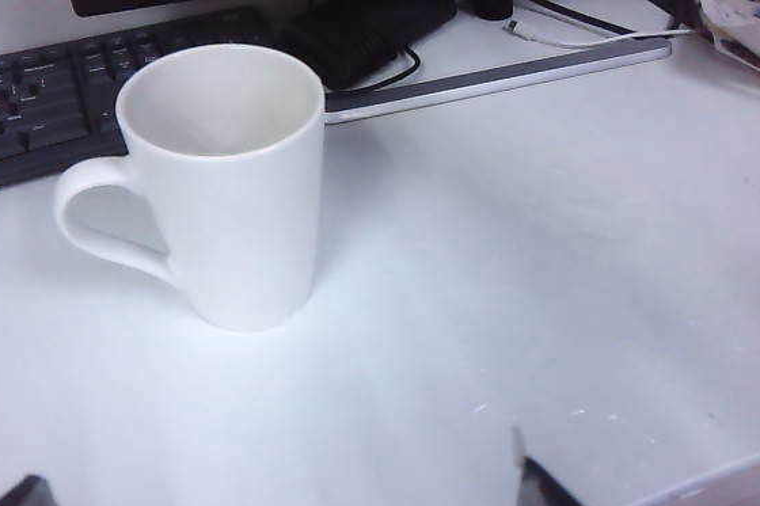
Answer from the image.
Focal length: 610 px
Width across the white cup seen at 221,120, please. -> 10.1 cm
